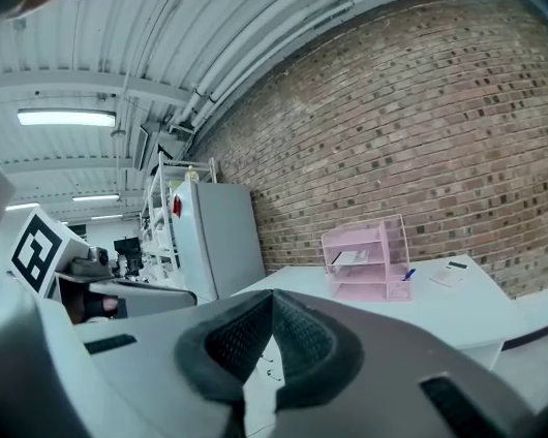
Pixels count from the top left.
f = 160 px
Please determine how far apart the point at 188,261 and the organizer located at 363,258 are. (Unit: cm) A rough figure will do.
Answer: 113cm
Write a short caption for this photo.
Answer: A gripper reaches toward a white table with a pink organizer in a room with a brick wall.
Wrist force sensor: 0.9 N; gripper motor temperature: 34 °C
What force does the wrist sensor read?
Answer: 0.9 N
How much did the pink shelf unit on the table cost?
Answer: Can't tell from the photo.
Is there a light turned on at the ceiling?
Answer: Yes, a ceiling light is on.
